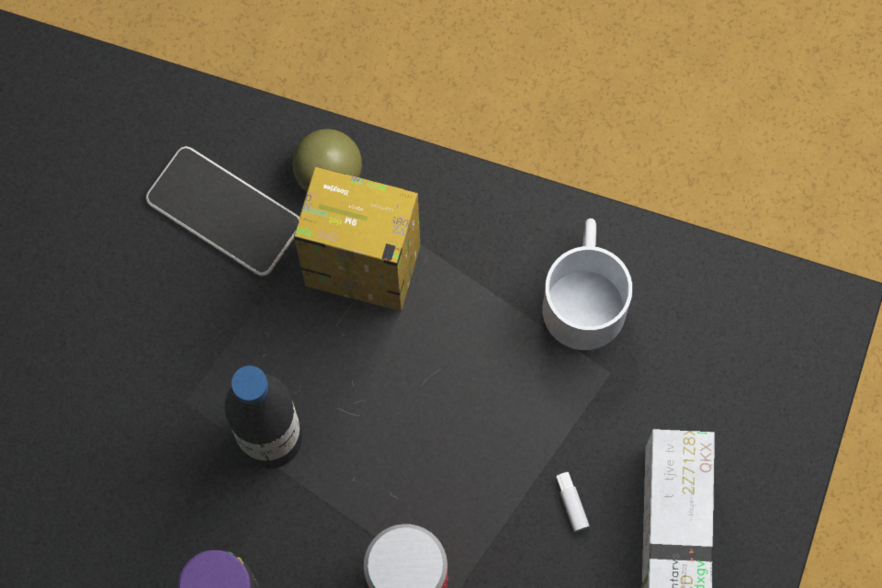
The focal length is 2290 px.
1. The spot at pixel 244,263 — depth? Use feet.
7.2 feet
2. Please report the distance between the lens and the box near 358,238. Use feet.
6.7 feet
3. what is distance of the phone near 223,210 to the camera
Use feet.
7.3 feet
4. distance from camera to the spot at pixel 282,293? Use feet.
7.2 feet
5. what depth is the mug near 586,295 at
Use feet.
7.2 feet
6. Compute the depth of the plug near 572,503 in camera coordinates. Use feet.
7.0 feet
